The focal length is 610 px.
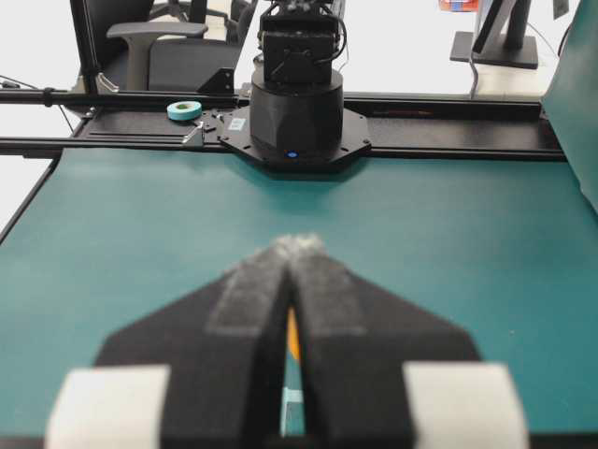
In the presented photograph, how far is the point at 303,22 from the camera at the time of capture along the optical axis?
676 mm

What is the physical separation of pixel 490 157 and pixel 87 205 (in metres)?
0.521

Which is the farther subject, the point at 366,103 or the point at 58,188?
the point at 366,103

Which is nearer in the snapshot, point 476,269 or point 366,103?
point 476,269

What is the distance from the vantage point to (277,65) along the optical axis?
2.338 ft

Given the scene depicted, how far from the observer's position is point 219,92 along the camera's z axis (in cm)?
98.1

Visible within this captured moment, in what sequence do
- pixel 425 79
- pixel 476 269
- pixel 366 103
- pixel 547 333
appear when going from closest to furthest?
pixel 547 333, pixel 476 269, pixel 366 103, pixel 425 79

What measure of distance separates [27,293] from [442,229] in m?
0.437

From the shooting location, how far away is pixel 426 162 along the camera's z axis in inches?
32.11

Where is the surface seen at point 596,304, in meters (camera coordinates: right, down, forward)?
(0.290, 0.069, 0.583)

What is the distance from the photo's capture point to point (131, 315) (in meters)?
0.544

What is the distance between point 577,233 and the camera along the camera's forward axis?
68.6 centimetres

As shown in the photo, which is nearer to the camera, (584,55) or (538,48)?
(584,55)

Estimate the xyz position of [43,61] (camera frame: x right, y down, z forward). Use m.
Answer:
(-0.451, -0.307, 1.087)

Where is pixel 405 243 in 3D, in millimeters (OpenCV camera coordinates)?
(121, 12, 663)

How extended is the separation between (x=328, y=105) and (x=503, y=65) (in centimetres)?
68.4

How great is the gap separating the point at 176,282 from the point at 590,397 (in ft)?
1.229

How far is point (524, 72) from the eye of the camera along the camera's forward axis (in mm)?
1250

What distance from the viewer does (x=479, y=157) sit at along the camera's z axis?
2.683 feet

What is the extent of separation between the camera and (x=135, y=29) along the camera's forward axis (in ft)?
4.466

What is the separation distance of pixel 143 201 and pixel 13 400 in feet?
1.004

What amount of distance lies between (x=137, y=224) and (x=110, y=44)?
1068 millimetres

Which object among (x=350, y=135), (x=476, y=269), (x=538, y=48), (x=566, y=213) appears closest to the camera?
(x=476, y=269)
